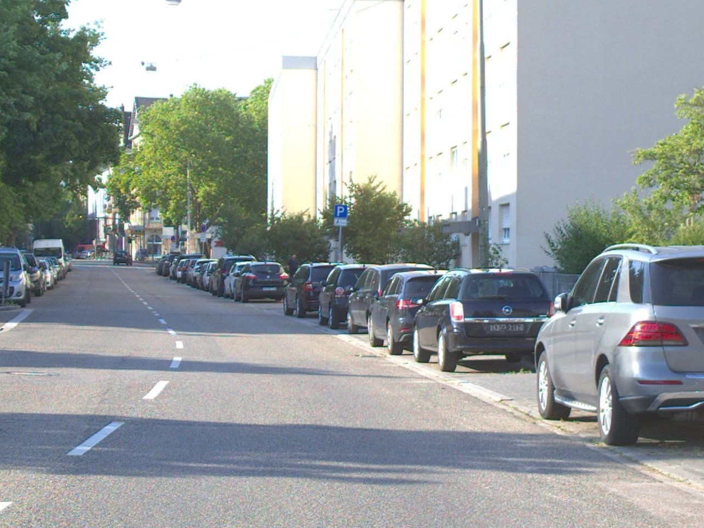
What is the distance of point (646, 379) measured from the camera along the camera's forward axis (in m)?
15.9

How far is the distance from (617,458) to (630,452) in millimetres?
479

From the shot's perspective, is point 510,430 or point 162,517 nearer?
point 162,517

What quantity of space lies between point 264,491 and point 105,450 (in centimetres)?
268

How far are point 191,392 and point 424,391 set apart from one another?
3.46 metres

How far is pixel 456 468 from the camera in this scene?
576 inches

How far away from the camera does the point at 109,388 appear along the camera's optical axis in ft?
72.4

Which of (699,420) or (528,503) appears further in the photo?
(699,420)

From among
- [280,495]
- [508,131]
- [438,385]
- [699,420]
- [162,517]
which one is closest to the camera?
[162,517]

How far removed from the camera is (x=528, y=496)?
13.0m

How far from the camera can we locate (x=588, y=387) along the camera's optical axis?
59.5 feet

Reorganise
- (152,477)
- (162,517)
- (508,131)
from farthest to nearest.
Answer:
(508,131) > (152,477) > (162,517)

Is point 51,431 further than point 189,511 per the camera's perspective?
Yes

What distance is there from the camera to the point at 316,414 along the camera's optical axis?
19.6 meters

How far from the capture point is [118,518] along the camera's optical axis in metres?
11.0

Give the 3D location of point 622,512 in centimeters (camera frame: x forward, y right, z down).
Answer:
(1228, 175, 160)

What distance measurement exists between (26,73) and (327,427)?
28.6 meters

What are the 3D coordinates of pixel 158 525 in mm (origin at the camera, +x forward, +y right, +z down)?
(10874, -1117, 1498)

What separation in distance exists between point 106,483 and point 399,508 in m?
2.12

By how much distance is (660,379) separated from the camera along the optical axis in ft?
51.4

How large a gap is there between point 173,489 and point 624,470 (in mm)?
4055

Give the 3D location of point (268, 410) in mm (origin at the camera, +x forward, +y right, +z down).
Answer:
(19557, -860, 1510)

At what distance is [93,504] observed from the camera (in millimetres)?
11645
